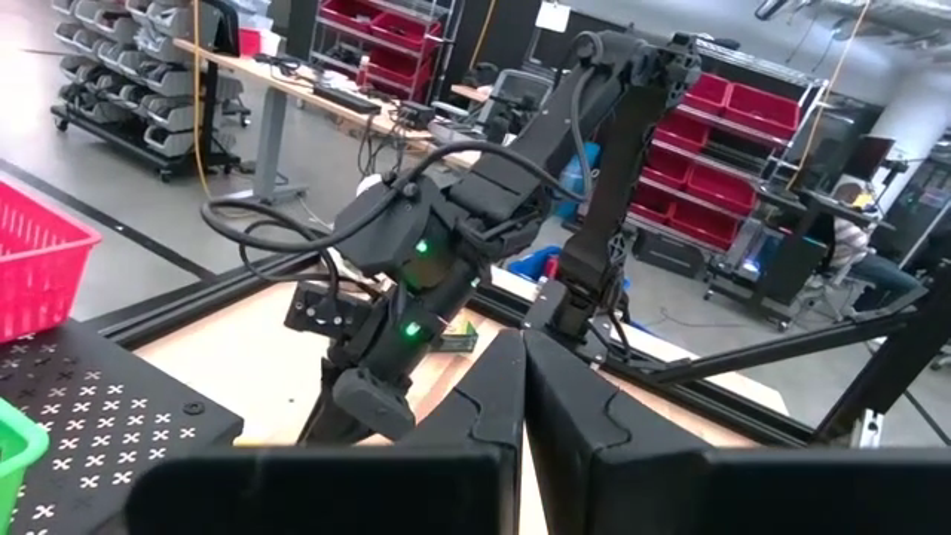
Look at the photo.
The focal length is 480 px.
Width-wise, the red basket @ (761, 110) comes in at 0.30 m.
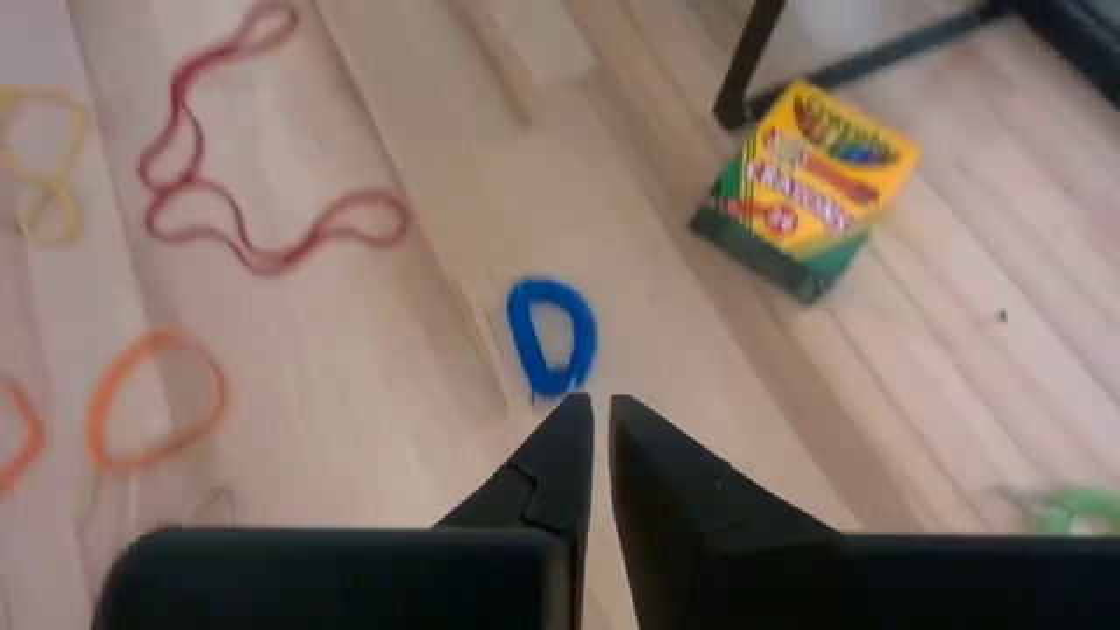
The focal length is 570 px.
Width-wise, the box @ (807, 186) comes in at 0.07 m.
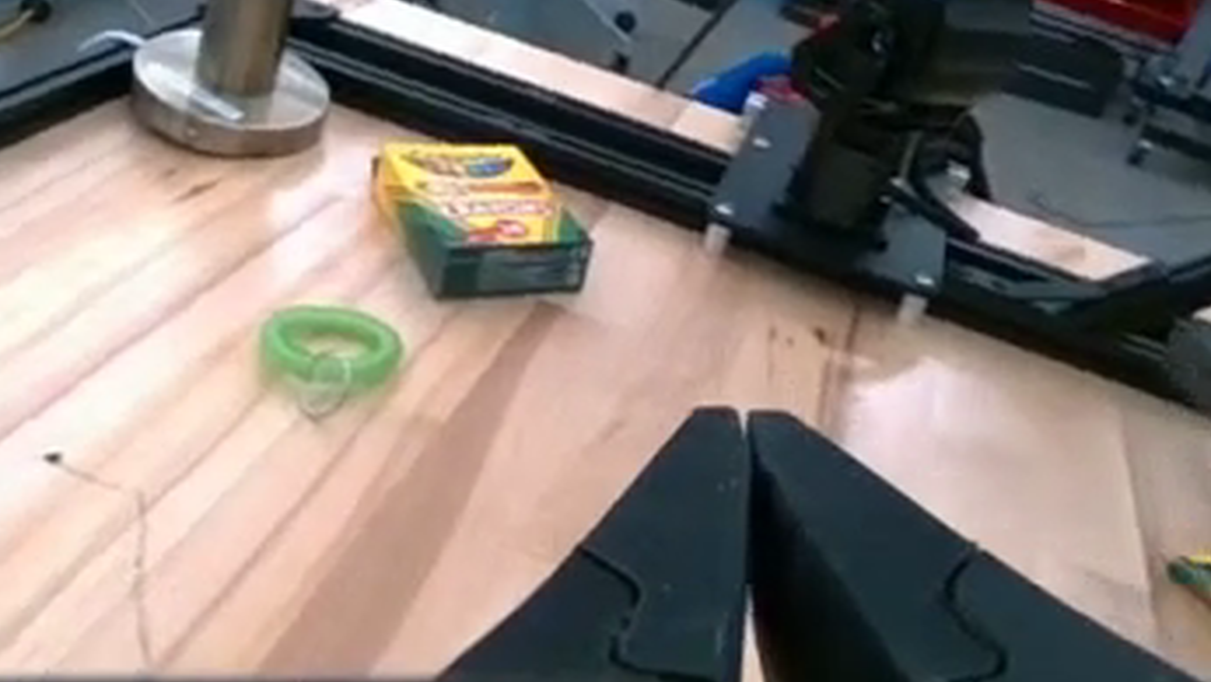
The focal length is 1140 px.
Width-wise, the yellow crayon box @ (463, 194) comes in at 0.08 m.
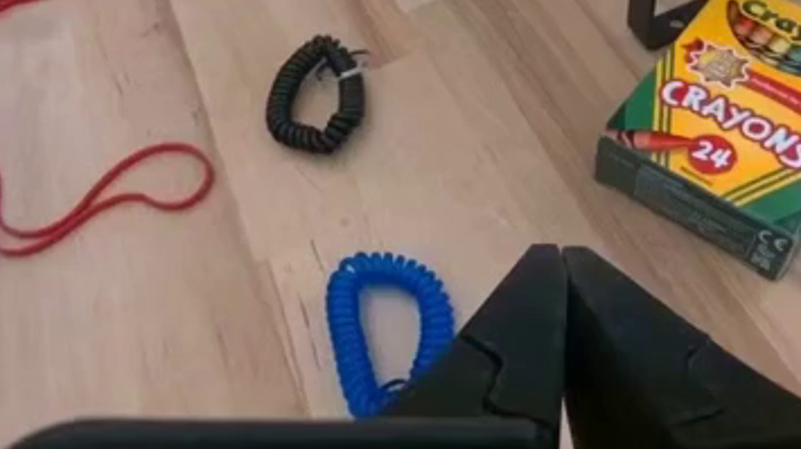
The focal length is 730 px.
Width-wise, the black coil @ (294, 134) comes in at 0.04 m.
